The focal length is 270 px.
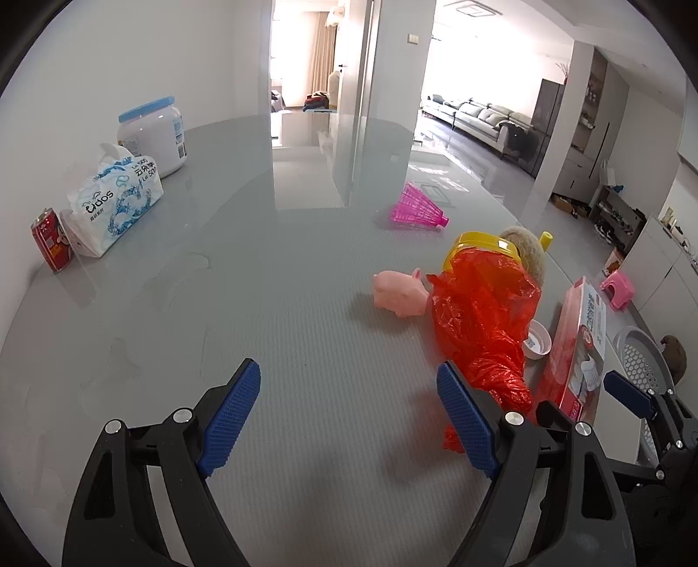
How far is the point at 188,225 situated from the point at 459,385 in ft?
1.115

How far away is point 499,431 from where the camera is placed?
0.066 metres

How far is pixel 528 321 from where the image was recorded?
0.549ft

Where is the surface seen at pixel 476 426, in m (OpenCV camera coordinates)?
(0.042, 0.044, 0.073)

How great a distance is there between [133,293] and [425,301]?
0.281m

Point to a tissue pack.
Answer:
[114, 205]

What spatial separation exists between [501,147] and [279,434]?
479.9 cm

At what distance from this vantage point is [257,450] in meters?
0.140

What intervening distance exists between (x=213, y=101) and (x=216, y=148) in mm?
1433

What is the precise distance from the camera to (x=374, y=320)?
0.218 m

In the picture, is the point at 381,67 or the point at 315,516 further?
the point at 381,67

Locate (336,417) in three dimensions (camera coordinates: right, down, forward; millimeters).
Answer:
(-8, 82, 161)

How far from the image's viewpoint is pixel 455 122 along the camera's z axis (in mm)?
4365

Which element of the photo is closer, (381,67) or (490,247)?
(490,247)

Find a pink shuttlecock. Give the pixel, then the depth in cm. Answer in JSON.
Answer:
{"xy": [419, 212], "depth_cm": 30.6}

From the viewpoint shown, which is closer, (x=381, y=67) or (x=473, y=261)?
(x=473, y=261)

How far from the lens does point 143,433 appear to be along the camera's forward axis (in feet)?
0.193

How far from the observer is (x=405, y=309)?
0.207 meters

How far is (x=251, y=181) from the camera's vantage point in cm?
38.1
